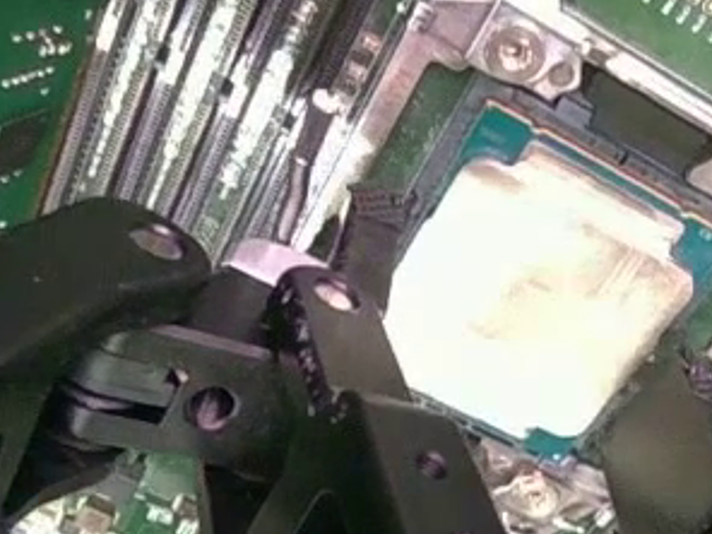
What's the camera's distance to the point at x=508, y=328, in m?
Somewhere near 0.157 metres.
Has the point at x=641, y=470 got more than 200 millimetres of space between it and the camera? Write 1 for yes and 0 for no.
0
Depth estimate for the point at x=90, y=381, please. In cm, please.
9.6 centimetres from the camera.
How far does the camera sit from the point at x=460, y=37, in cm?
About 14.1 centimetres from the camera.
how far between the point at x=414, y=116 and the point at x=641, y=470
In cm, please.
It comes to 6.3 centimetres.
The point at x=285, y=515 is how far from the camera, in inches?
It's about 3.8 inches away.
